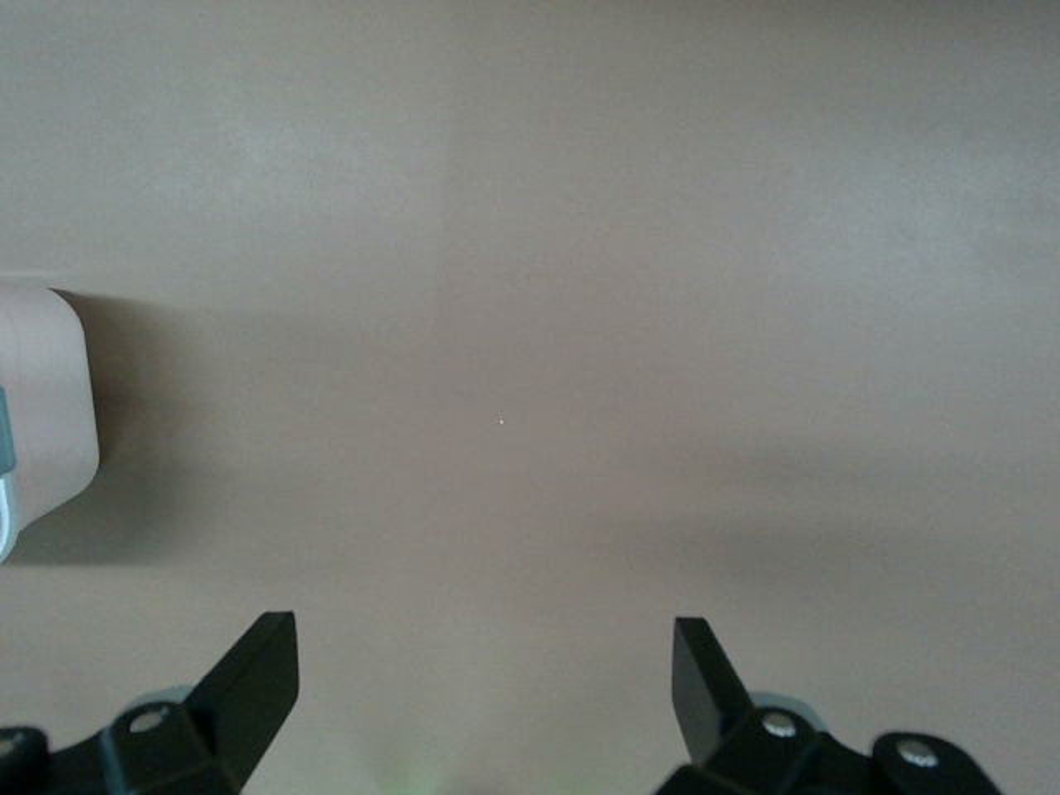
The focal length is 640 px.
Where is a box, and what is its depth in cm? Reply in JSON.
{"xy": [42, 433], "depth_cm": 50.0}
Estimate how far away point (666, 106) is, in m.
0.536
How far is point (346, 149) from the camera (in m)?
0.543
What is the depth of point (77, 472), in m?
0.548
